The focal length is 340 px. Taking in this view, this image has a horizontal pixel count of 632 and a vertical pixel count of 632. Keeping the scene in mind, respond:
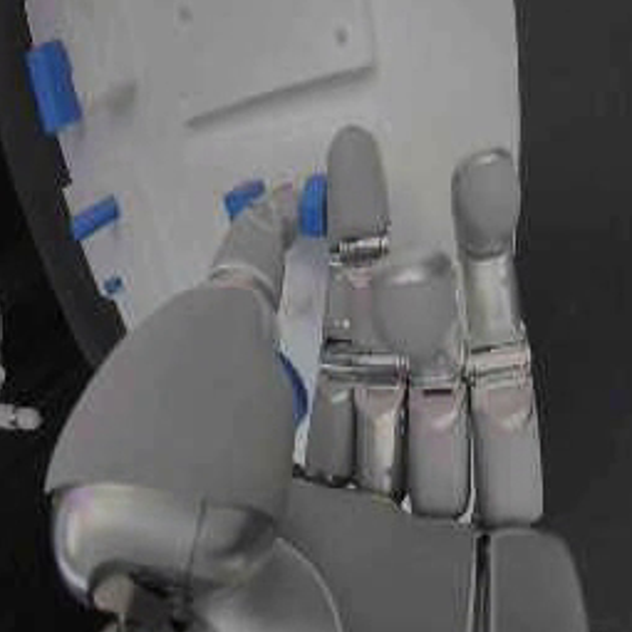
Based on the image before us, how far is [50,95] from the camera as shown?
0.197 meters

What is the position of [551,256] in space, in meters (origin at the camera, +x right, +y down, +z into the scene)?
(0.092, -0.017, 0.113)

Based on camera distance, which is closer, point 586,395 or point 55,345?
point 586,395

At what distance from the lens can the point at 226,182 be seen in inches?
6.58

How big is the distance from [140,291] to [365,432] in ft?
0.844

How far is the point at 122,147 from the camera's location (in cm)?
21.3

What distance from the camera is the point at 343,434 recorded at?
0.098 metres

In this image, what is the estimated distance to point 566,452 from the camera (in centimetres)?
14.7

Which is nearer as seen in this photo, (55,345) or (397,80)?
(397,80)

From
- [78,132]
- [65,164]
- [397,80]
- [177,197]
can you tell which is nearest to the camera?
[397,80]

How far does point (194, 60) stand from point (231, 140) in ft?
0.124

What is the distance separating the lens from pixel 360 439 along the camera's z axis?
9.3 centimetres

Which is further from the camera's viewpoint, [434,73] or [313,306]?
[313,306]

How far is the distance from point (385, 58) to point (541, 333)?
4.40 inches

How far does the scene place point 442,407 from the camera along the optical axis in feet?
0.274

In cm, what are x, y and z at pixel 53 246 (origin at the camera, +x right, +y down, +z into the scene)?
(-46.0, -9.3, 47.3)

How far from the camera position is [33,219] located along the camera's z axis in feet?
1.613

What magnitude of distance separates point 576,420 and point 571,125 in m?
0.113

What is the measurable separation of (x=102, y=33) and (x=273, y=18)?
0.451 feet

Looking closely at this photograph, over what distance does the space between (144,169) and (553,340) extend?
257mm

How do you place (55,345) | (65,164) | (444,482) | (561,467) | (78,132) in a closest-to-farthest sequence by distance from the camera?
(444,482), (561,467), (78,132), (65,164), (55,345)

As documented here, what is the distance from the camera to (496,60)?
8.9 cm

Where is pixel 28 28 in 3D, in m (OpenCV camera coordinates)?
(-0.325, -0.259, 0.237)
